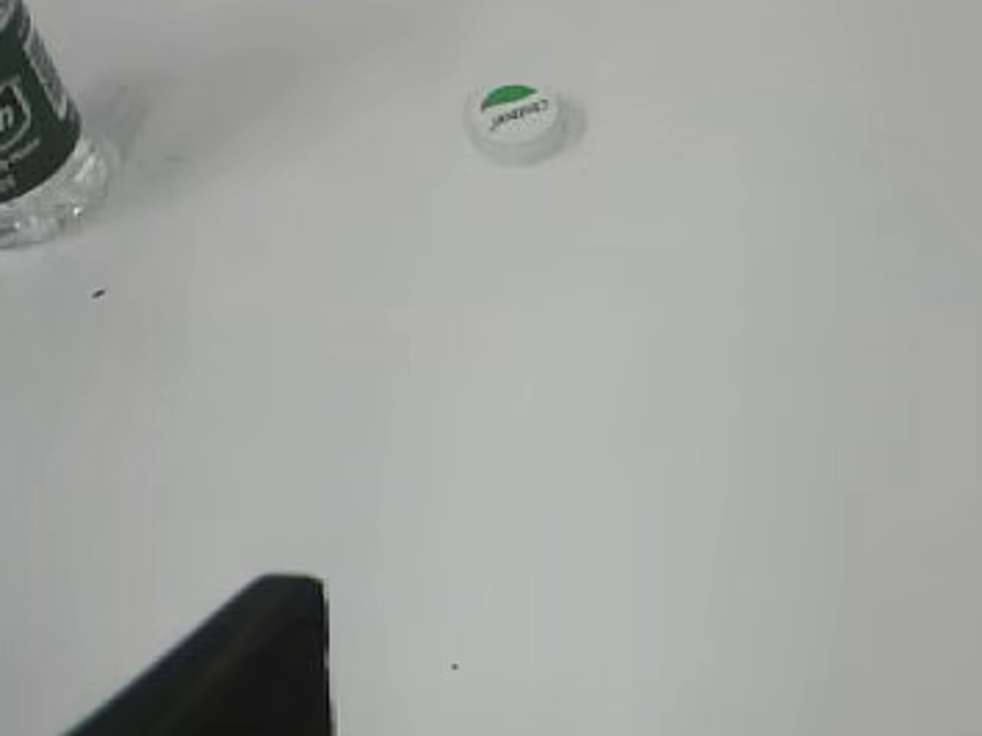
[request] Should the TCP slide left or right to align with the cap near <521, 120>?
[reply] left
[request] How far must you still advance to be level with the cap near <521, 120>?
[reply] roughly 37.8 cm
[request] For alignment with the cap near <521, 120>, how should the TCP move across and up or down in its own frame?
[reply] left 4.8 cm, down 3.9 cm
